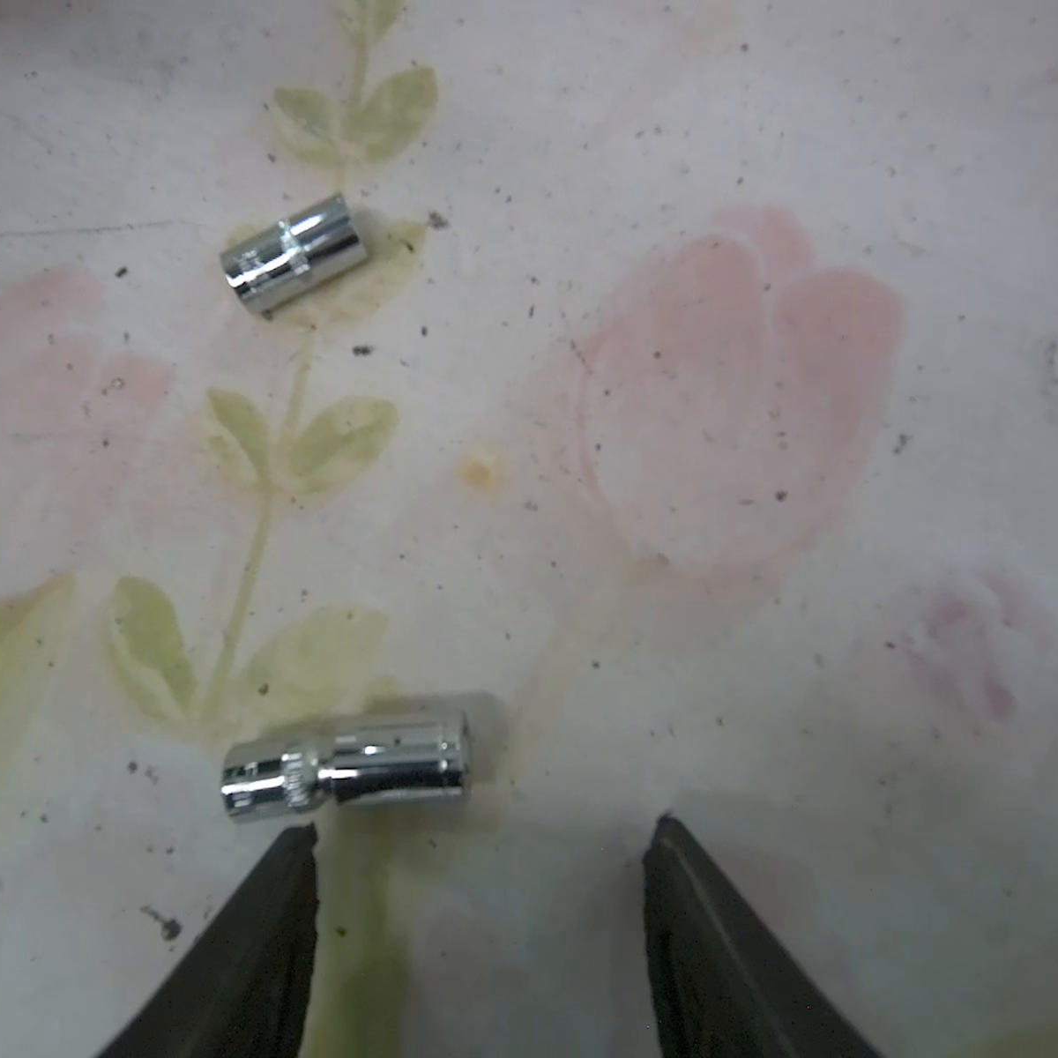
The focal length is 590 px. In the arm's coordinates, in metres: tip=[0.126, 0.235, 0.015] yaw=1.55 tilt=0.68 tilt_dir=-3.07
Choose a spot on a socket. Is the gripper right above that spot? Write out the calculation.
Socket: at (346, 769)
Going straight down, the gripper lands at: (478, 848)
Gap right in the image: about -0.021 m
Gap up in the image: about 0.013 m
Image right, in the arm's axes = (cos(yaw), sin(yaw)) = (cos(1.55), sin(1.55)) = (0.021, 1.000)
Image up, in the arm's axes = (-sin(yaw), cos(yaw)) = (-1.000, 0.021)
Move = gap right * image right + gap up * image up = -0.021 * (0.021, 1.000) + 0.013 * (-1.000, 0.021) = (-0.013, -0.021) m
Goal = tip + move = (0.126, 0.235) + (-0.013, -0.021) = (0.113, 0.214) m
Length of the move = sqrt((-0.013)^2 + (-0.021)^2) = 0.025 m
Lined up (within 0.02 m)? 0.025 >= 0.02, so no
